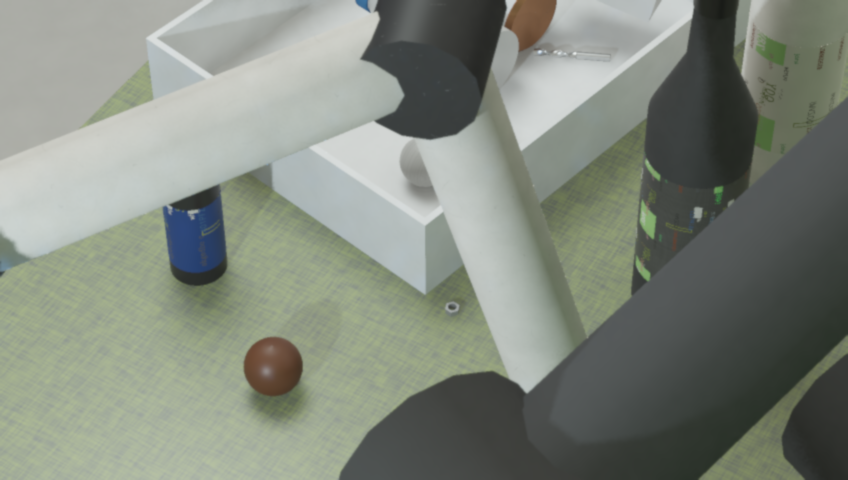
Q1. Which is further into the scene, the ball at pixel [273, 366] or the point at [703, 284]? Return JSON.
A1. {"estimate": "ball at pixel [273, 366]"}

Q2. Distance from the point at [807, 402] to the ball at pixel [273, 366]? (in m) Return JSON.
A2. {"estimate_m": 0.40}

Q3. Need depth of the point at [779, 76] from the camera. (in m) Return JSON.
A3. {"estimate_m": 1.68}

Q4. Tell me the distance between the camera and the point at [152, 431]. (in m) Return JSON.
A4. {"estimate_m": 1.61}

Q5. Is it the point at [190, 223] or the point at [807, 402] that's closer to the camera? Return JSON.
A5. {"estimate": "point at [807, 402]"}

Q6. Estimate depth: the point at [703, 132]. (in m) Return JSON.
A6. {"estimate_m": 1.53}

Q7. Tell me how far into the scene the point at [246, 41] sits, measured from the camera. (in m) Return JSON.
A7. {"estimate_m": 1.88}

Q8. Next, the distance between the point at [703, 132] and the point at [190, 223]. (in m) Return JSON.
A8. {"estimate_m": 0.38}

